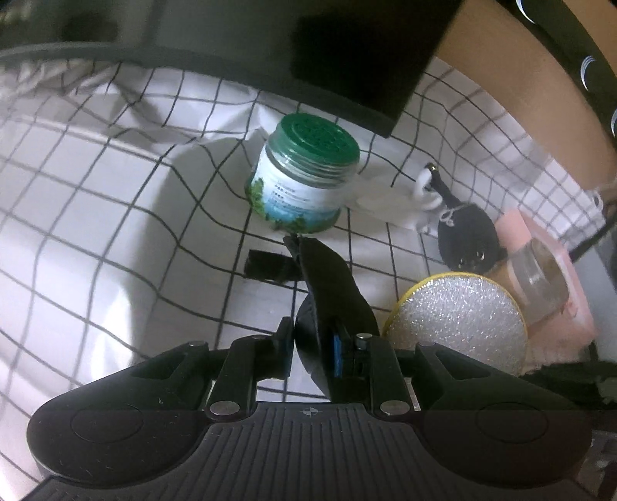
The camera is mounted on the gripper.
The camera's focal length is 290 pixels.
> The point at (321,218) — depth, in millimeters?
221
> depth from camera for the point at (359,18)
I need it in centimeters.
16.3
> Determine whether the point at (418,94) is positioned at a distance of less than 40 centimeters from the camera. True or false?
True.
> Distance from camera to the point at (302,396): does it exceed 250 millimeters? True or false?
False.
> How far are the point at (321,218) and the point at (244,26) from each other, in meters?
0.170
